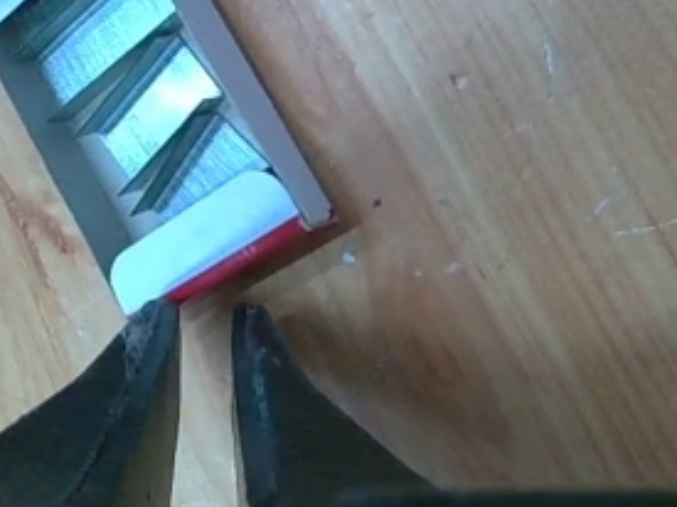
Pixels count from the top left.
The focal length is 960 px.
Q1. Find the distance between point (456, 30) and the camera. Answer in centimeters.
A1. Its depth is about 12.6 cm.

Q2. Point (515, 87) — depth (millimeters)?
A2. Approximately 125 mm.

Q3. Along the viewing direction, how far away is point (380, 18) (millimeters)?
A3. Looks like 131 mm.

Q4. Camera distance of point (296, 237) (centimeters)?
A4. Roughly 13.6 cm from the viewpoint.

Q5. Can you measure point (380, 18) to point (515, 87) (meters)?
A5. Roughly 0.021 m.

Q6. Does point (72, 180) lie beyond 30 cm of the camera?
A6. No.

